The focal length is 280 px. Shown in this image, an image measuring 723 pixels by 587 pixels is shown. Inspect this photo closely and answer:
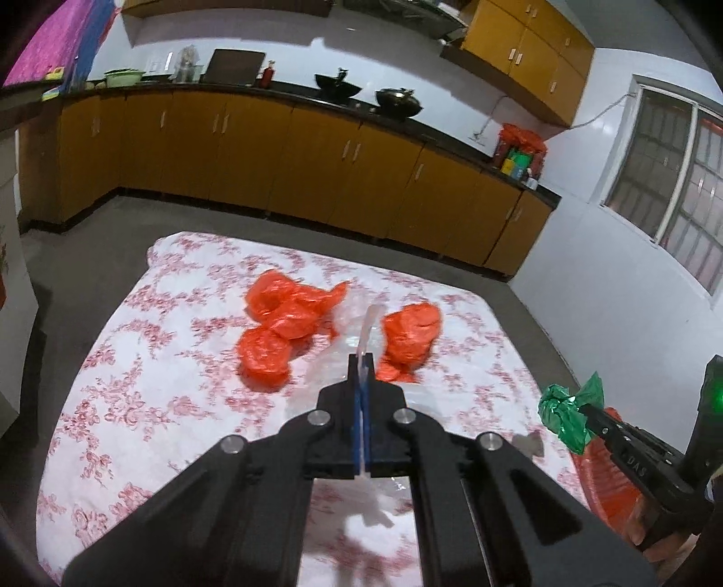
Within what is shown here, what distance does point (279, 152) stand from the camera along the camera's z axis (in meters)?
1.319

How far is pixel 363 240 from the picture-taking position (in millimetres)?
1757

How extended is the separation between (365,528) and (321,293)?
0.232m

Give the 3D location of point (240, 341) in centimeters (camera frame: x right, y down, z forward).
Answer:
(-10.1, 3.9, 21.8)

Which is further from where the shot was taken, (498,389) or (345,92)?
(345,92)

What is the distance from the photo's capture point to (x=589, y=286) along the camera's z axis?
1320mm

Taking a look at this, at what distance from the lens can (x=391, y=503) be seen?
0.170 metres

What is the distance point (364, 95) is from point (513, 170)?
1246 millimetres

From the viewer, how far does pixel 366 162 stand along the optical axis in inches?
55.69

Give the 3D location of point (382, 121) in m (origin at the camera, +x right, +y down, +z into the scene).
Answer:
(0.121, -0.938, 1.283)

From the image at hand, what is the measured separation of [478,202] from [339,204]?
88.7cm

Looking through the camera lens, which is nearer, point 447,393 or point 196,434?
point 196,434

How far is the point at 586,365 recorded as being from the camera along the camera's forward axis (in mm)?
1239

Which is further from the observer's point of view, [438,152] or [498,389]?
[438,152]

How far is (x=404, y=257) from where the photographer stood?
5.821ft

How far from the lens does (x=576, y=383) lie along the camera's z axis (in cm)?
127.3

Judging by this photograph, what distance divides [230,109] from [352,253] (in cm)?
109.8
